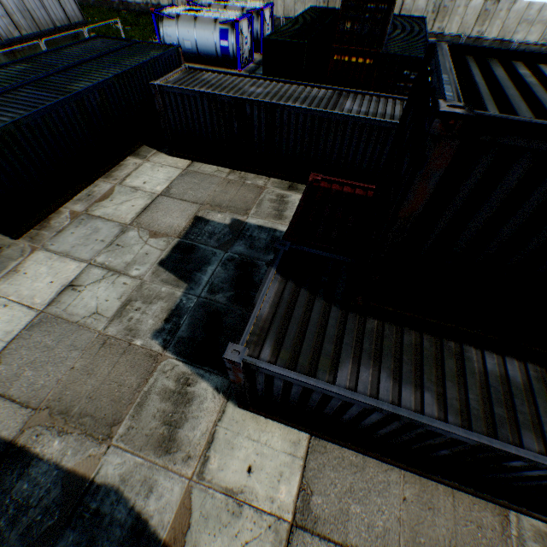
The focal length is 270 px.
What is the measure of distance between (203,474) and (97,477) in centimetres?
211

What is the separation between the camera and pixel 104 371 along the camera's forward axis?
22.1 feet

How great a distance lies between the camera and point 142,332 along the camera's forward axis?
24.3 feet

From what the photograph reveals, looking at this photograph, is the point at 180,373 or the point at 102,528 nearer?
the point at 102,528

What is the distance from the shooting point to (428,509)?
5281 mm

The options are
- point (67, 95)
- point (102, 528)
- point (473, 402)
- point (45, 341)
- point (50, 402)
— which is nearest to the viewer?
point (473, 402)

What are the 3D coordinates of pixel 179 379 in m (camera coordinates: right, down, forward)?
(-2.31, 2.58, 6.68)

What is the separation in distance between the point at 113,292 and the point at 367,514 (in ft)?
27.1

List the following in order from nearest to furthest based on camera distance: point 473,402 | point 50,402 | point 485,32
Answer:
point 473,402, point 50,402, point 485,32

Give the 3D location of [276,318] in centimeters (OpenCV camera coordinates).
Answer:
(5, 74, 452)

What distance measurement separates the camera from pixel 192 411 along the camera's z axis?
624 cm

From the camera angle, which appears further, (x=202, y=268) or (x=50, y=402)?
(x=202, y=268)

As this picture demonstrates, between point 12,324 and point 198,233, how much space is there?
578 cm

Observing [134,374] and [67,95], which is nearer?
[134,374]

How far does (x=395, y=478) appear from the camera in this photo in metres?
5.57

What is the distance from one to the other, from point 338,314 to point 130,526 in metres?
5.44

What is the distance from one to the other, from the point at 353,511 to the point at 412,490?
4.22 ft

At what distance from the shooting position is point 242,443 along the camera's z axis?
19.3ft

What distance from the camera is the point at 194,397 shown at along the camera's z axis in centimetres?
643

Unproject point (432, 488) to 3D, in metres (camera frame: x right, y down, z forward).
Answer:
(3.20, 4.31, 5.49)

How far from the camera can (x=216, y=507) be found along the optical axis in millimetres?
5215

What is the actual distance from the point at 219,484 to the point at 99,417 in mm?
3045

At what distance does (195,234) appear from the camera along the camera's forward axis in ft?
32.3
